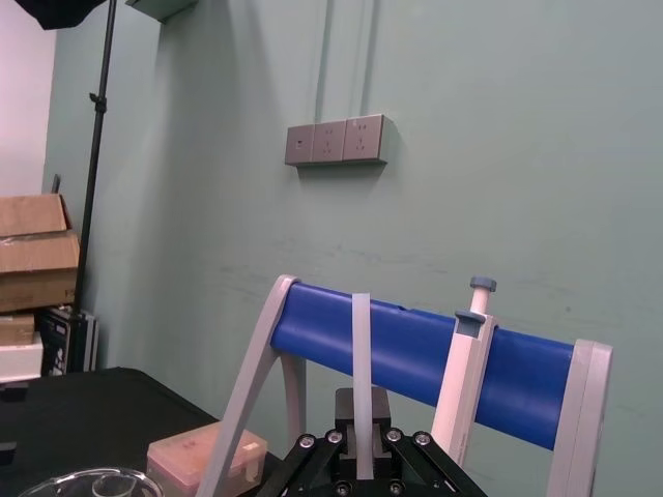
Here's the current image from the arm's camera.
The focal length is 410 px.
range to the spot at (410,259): 77 cm
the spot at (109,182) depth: 171 cm
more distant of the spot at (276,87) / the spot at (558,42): The spot at (276,87)
